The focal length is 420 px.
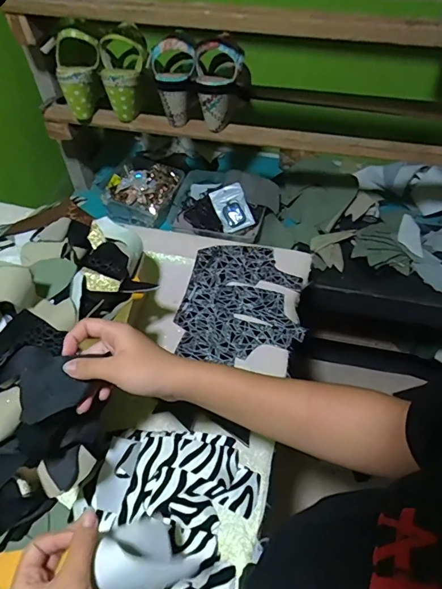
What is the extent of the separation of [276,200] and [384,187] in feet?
0.886

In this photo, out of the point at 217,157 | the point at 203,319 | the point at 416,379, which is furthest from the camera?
the point at 416,379

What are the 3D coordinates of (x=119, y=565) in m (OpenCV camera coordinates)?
(-0.082, 0.217, 0.340)

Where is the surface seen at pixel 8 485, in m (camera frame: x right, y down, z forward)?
(-0.263, 0.236, 0.526)

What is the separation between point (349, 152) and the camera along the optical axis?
728 mm

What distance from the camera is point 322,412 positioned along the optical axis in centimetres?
37.4

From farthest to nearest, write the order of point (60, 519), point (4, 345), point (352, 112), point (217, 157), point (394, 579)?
point (217, 157), point (352, 112), point (60, 519), point (4, 345), point (394, 579)

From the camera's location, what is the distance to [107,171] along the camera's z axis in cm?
104.0

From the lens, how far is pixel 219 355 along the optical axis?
640mm

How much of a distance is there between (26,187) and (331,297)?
673mm

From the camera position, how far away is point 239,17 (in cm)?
59.7

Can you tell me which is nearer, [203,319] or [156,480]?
[156,480]

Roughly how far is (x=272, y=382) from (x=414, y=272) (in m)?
0.603

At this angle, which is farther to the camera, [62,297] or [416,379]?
[416,379]

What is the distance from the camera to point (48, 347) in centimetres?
44.9

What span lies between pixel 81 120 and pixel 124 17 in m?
0.223

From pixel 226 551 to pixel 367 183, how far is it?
0.876m

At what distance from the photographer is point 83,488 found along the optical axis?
516mm

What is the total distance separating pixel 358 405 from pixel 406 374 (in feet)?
3.655

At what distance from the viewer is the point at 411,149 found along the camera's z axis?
722 mm

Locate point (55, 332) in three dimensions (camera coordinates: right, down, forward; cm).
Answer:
(-18.0, 4.1, 46.3)

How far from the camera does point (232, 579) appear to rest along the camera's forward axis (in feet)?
1.551

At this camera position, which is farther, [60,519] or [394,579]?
[60,519]
